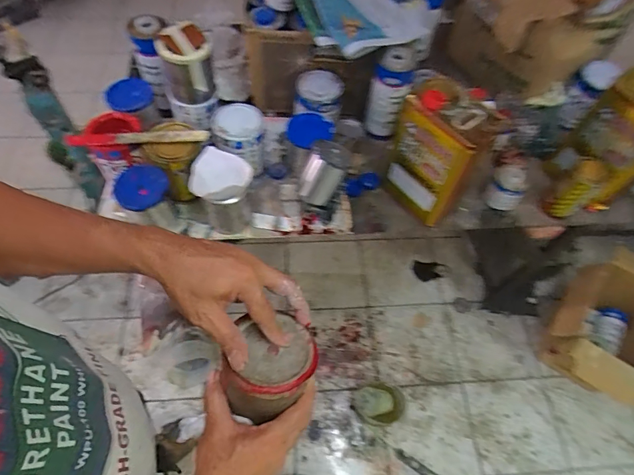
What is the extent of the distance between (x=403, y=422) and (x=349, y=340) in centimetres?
32.3

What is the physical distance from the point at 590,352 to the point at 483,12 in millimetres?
1003

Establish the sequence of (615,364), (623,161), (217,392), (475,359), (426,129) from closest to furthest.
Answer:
(217,392), (426,129), (623,161), (615,364), (475,359)

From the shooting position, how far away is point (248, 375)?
1.269 feet

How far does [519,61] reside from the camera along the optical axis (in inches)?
38.44

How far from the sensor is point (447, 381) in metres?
1.352

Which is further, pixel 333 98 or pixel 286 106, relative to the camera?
pixel 286 106

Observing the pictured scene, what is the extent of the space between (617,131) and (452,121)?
1.210 feet

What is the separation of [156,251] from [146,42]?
656 mm

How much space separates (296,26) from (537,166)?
65.0 cm

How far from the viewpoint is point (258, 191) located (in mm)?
887

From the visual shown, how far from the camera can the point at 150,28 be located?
2.726ft

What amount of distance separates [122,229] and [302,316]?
19.9 cm

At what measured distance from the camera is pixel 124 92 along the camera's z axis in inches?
33.90

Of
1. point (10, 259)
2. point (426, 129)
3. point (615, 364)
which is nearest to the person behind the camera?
point (10, 259)

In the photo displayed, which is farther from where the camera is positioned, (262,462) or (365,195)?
(365,195)

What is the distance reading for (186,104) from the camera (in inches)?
32.31

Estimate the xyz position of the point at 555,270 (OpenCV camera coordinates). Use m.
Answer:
(0.925, 0.132, 1.531)

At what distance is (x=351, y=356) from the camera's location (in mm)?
1381

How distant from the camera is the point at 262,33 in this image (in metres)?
0.842

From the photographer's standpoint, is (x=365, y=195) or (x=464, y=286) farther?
(x=464, y=286)

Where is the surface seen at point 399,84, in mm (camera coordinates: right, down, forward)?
(178, -328, 877)

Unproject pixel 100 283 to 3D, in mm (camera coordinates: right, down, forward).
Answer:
(-801, 174, 1440)
